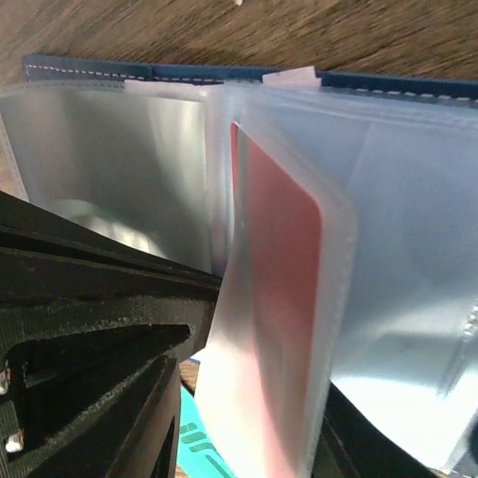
What is the projected distance from the fingertips to the teal credit card located at (199, 458) along the approach direction? Give it in inches. Answer: Approx. 2.0 in.
How far should you strafe to line up with the teal credit card located at (199, 458)? Give it in inches. Answer: 0.6 in left.
Looking through the gripper camera, what's the vertical distance between the gripper's aim line and the teal credit card located at (199, 458)? Give it in inches. Answer: 4.0 in down.
